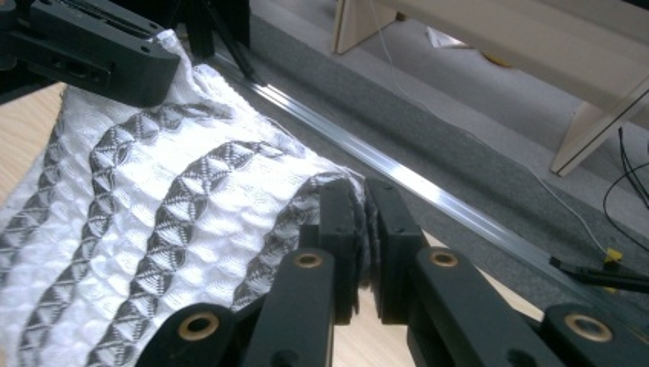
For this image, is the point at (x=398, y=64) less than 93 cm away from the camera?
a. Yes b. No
b
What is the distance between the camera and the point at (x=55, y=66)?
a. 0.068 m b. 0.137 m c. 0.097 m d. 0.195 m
c
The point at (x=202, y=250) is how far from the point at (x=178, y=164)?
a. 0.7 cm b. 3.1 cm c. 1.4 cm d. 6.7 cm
b
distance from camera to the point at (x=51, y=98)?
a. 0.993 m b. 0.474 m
b
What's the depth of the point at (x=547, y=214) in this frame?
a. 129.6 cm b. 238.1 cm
a
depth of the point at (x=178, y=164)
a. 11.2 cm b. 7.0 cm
a
